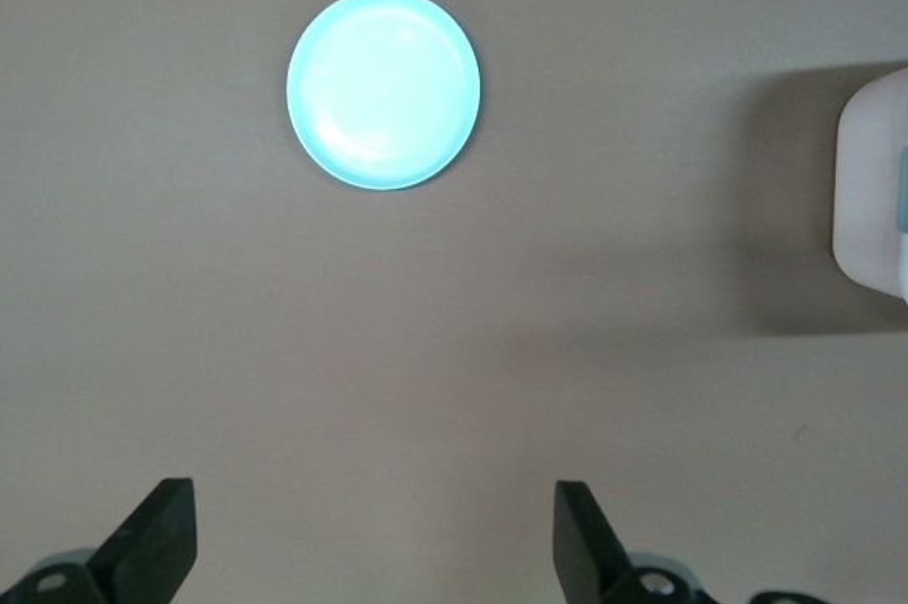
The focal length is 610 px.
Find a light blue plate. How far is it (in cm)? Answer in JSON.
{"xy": [384, 81], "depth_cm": 58.9}
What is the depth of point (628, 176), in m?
0.595
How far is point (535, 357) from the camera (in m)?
0.630
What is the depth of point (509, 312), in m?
0.624
